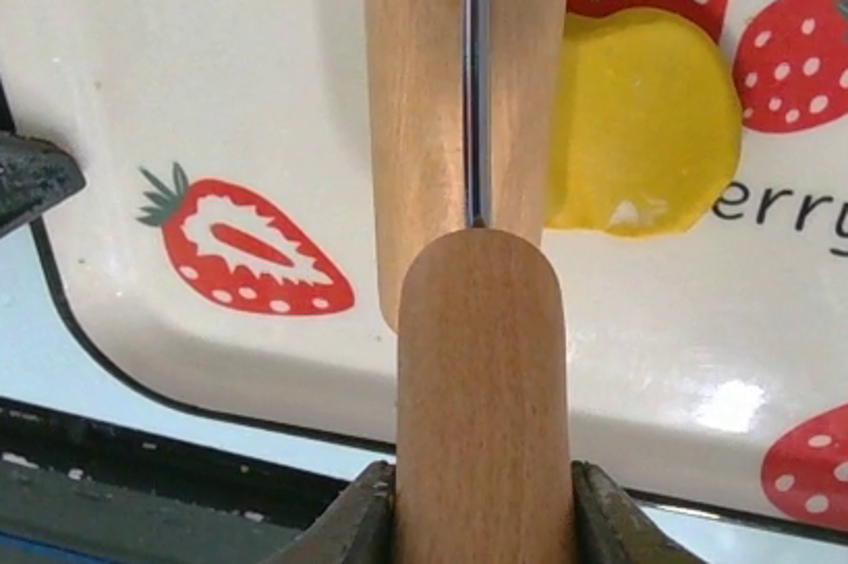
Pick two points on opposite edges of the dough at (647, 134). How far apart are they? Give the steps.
Real size ≈ 5.6 cm
Edge pixels: (639, 237), (657, 9)
Size in the image = √((657 - 639)² + (237 - 9)²) = 229 px
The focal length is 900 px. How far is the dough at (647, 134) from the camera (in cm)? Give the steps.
Depth = focal length × real size / size in the image = 900 × 5.6 / 229 = 22.0 cm
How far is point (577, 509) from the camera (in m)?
0.128
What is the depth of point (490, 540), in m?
0.112
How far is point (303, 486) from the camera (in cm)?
35.2
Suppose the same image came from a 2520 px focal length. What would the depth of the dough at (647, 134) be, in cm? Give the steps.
Depth = focal length × real size / size in the image = 2520 × 5.6 / 229 = 61.6 cm
